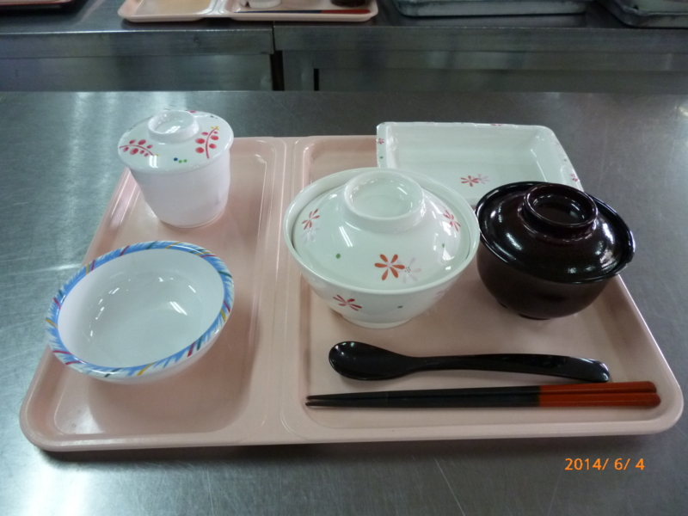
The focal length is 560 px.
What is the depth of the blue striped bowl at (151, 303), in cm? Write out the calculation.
Opposite edges: (48, 311), (230, 311)
Real size ~ 12.0 cm
Apparent size = 230 - 48 = 182 px
Distance from the camera = focal length * real size / apparent size = 560 * 12.0 / 182 = 36.9 cm
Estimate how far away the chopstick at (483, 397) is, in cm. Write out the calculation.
Opposite edges: (307, 397), (656, 392)
Real size ~ 21.9 cm
Apparent size = sqrt((656 - 307)**2 + (397 - 392)**2) = 349 px
Distance from the camera = focal length * real size / apparent size = 560 * 21.9 / 349 = 35.1 cm
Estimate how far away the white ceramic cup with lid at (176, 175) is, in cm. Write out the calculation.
Opposite edges: (176, 109), (176, 227)
Real size ~ 9.8 cm
Apparent size = 227 - 109 = 118 px
Distance from the camera = focal length * real size / apparent size = 560 * 9.8 / 118 = 46.5 cm
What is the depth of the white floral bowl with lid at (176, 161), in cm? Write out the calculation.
Opposite edges: (176, 109), (176, 227)
Real size ~ 9.8 cm
Apparent size = 227 - 109 = 118 px
Distance from the camera = focal length * real size / apparent size = 560 * 9.8 / 118 = 46.5 cm
